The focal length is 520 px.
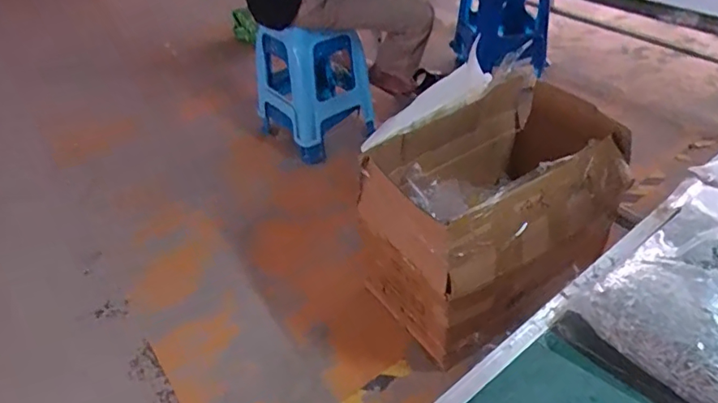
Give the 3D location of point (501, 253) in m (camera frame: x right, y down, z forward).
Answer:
(0.320, 0.116, 1.162)

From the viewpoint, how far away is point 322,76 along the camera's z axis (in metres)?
2.235

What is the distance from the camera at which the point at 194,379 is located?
4.534 feet

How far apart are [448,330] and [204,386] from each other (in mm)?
649

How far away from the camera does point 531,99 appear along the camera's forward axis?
63.46 inches

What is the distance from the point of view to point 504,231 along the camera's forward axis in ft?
3.763

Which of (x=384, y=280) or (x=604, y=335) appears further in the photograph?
(x=384, y=280)

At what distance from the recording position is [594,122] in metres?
1.381

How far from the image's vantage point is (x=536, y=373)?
0.520 metres

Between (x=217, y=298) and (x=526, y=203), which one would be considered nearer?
(x=526, y=203)

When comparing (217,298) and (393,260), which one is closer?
(393,260)

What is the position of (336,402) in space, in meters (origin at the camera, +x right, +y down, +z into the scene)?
(-0.057, 0.506, 1.311)

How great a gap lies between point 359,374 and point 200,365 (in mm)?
435

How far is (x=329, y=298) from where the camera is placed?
1.525 meters

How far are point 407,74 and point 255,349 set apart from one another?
1.243 m

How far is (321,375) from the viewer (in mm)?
1360

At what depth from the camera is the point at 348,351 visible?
4.596ft

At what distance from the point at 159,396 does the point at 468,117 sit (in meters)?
1.136

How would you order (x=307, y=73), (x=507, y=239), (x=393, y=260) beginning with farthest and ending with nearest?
1. (x=307, y=73)
2. (x=393, y=260)
3. (x=507, y=239)

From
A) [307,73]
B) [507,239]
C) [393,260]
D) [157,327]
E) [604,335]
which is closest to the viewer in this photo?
[604,335]

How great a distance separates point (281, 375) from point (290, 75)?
1.195 meters

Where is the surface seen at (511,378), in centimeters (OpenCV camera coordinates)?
(15.2, 17.6, 51.7)

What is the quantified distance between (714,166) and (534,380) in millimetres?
445
